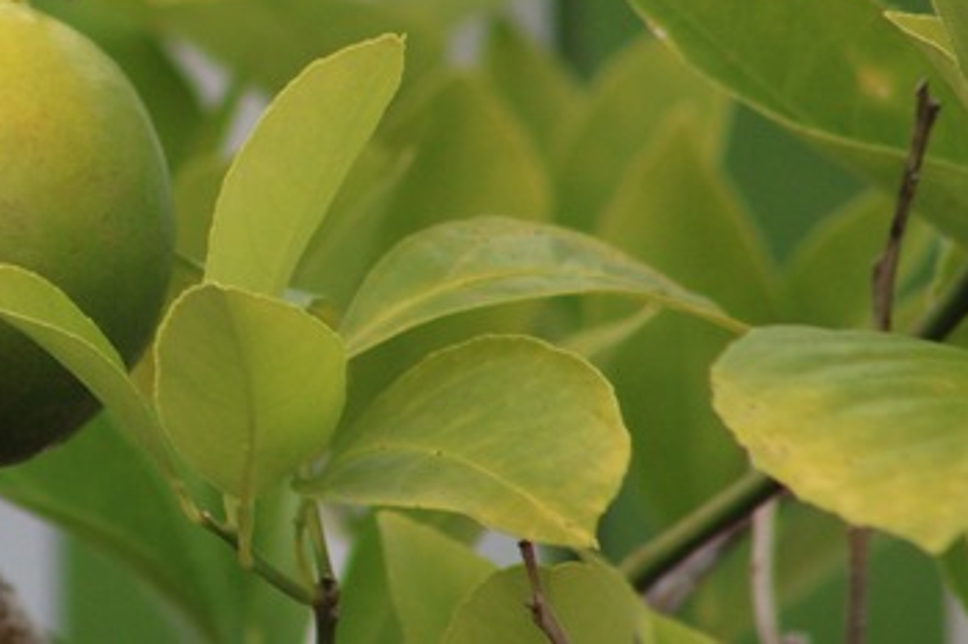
Q: The yellowing leaf at 499,277 or the surface at 850,451, farther from camera?
Options: the yellowing leaf at 499,277 | the surface at 850,451
A: the yellowing leaf at 499,277
Q: The surface at 266,391 or the surface at 770,20, farther from camera?
Options: the surface at 266,391 | the surface at 770,20
A: the surface at 770,20
Q: What is the distance between the camera and the twig at 761,485?
Options: 135.7 centimeters | 82.0 centimeters | 29.9 centimeters | 49.5 centimeters
A: 49.5 centimeters
Q: Is the surface at 858,136 nearer than 21 centimeters to the camera or not?
Options: Yes | No
A: No
Q: Find the distance between the twig at 761,485 and the yellowing leaf at 499,277.
Options: 4.6 centimeters | 6.8 centimeters
A: 6.8 centimeters
